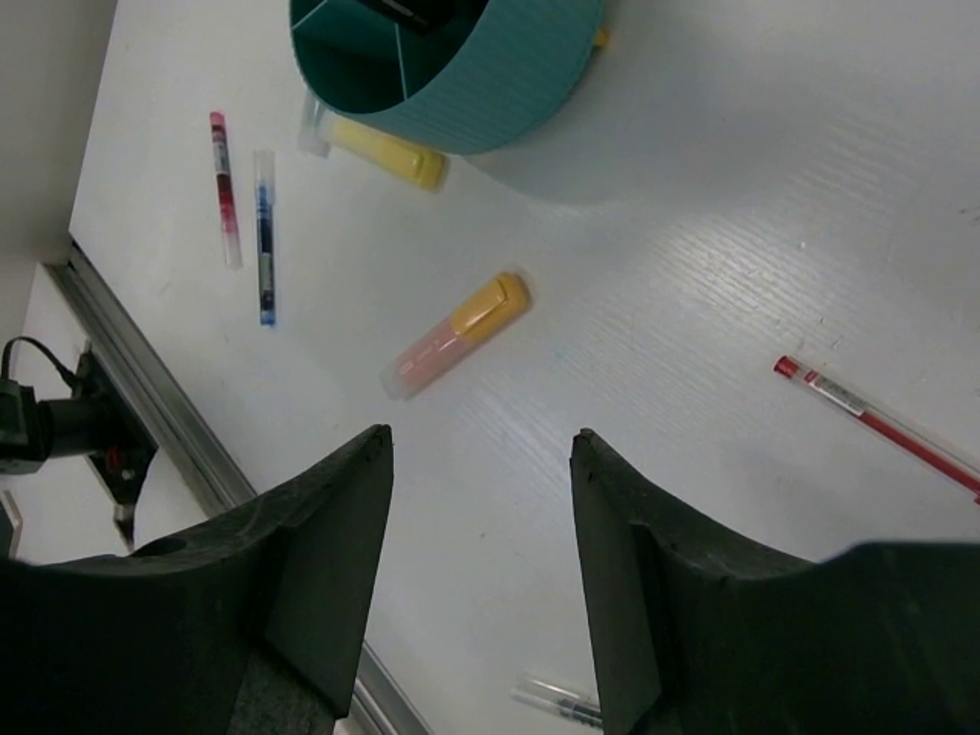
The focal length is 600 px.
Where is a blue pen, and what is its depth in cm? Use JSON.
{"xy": [264, 156], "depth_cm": 48.9}
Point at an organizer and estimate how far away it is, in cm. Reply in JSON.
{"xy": [464, 88], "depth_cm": 25.7}
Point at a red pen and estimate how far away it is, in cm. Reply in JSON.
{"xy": [219, 133], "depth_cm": 52.4}
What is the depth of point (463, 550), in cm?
36.8
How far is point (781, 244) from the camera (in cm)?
26.0
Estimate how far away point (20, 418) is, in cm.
56.1
